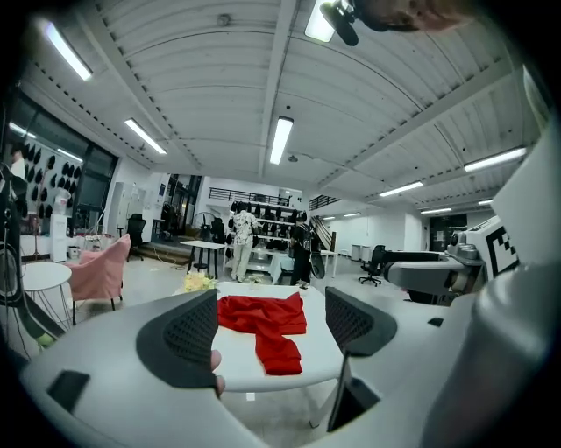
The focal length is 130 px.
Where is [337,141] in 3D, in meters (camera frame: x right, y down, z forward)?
(1.085, -1.497, 2.039)

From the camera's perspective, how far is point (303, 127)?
1.86 meters

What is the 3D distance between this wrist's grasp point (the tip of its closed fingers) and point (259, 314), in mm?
392

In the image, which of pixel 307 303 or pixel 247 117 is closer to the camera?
pixel 307 303

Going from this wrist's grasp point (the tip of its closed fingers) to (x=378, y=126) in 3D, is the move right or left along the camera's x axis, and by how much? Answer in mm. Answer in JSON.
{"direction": "right", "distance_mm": 1538}

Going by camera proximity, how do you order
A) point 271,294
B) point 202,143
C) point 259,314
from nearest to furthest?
point 259,314
point 271,294
point 202,143

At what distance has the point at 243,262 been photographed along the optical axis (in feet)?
8.73

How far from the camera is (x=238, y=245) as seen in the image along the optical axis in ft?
8.62

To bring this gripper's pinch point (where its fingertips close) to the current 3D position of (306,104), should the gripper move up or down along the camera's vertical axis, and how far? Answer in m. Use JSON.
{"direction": "up", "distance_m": 1.688}

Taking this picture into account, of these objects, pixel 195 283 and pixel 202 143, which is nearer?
pixel 195 283

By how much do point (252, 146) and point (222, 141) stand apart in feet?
2.08

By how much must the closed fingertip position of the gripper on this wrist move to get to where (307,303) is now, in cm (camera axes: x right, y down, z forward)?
(14.4, 35.9, 50.4)

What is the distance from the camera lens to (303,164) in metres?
3.04

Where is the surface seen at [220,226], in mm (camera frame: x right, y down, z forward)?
(-1746, 75, 3830)

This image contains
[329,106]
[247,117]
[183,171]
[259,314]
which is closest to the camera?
[259,314]

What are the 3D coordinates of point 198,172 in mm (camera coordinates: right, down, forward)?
(-2401, -1549, 3507)

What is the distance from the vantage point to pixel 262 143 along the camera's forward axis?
219.2 cm

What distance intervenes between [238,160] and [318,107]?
7.472 ft

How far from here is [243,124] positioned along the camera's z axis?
1881mm

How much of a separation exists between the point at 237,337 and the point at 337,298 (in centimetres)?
43.3

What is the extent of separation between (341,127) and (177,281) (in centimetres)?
385.3

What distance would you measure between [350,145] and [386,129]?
717 mm

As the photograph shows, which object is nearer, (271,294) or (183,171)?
(271,294)

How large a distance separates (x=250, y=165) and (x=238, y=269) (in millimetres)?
2625

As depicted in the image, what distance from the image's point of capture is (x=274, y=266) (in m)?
2.70

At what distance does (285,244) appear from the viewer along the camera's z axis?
11.513ft

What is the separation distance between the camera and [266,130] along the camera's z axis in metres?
1.83
